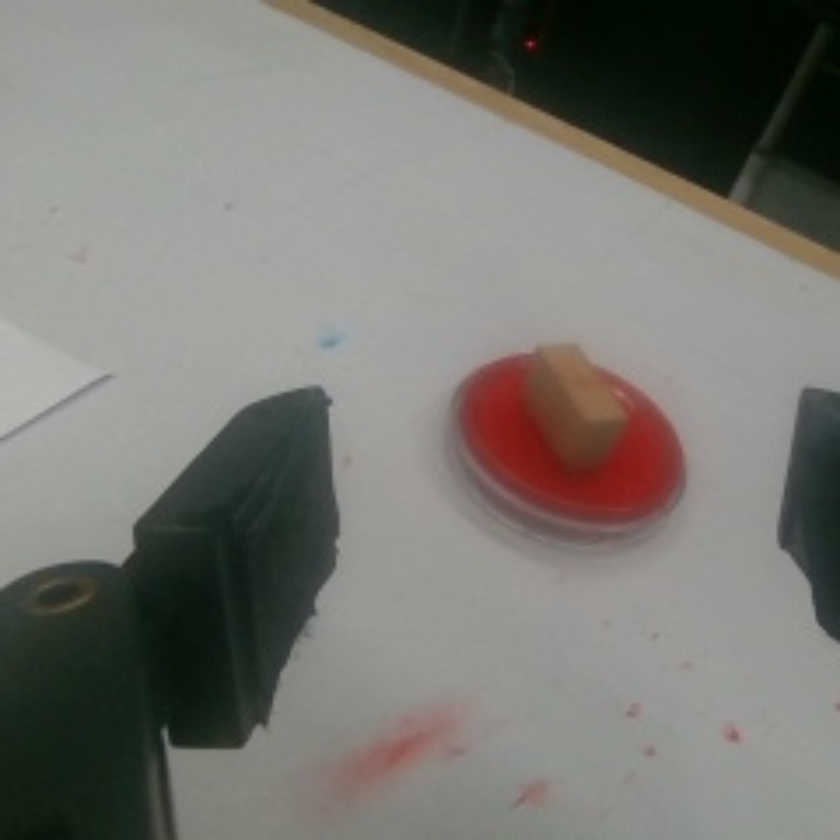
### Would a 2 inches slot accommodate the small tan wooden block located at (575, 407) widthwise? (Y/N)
Y.

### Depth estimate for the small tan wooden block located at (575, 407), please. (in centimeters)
Roughly 22.6 centimeters from the viewpoint.

